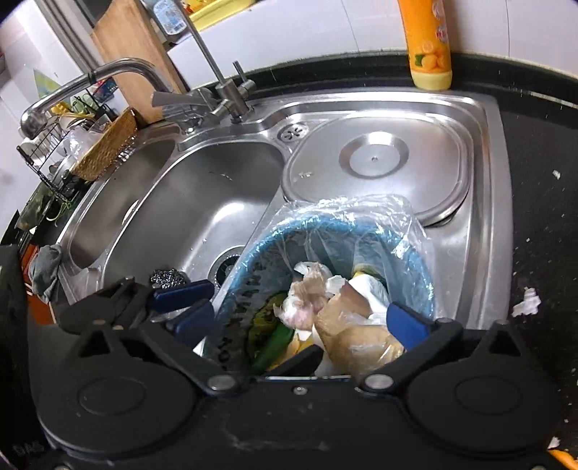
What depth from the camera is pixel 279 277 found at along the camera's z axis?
27.3cm

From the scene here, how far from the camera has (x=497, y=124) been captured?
208mm

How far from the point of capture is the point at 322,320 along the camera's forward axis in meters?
0.203

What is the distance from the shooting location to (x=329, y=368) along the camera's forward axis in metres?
0.201

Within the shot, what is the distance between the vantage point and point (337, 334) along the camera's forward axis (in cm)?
19.8

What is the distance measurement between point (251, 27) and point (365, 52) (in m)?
0.204

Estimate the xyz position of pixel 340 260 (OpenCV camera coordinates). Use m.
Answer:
(0.040, 0.022, 0.257)

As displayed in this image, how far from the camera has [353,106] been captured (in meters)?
0.326

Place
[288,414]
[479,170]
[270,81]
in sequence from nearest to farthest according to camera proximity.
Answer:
[288,414] < [479,170] < [270,81]

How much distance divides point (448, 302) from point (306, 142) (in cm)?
24.9

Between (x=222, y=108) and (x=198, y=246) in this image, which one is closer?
(x=222, y=108)

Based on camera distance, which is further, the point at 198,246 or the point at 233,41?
the point at 198,246

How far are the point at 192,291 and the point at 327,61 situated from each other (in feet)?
1.243

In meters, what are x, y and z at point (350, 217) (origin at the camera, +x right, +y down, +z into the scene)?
(0.042, -0.017, 0.218)

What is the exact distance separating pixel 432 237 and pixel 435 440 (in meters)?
0.189

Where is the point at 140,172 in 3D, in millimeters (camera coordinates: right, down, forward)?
(-458, -189, 662)

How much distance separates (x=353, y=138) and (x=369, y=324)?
209mm

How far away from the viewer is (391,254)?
196 millimetres

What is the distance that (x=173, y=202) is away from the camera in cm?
47.9

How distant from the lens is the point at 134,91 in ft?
1.914

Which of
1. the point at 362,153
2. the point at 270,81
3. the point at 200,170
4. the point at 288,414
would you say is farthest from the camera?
the point at 200,170

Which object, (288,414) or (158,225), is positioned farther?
(158,225)

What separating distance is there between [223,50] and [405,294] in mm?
521
